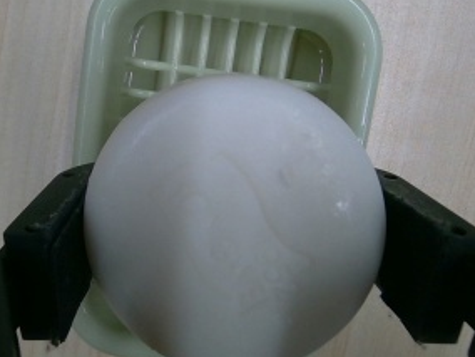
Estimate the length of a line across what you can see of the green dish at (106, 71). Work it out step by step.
True span ≈ 8.1 cm
Opposite edges: (84, 63), (378, 63)
Span in the image = 378 - 84 = 294 px
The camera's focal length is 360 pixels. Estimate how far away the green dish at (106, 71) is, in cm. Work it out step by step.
Depth = focal length · true span / span in the image = 360 · 8.1 / 294 = 9.9 cm
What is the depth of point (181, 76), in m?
0.119
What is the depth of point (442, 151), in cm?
13.5
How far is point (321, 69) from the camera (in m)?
0.122
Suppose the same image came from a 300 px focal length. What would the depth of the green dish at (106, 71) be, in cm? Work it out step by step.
Depth = focal length · true span / span in the image = 300 · 8.1 / 294 = 8.3 cm
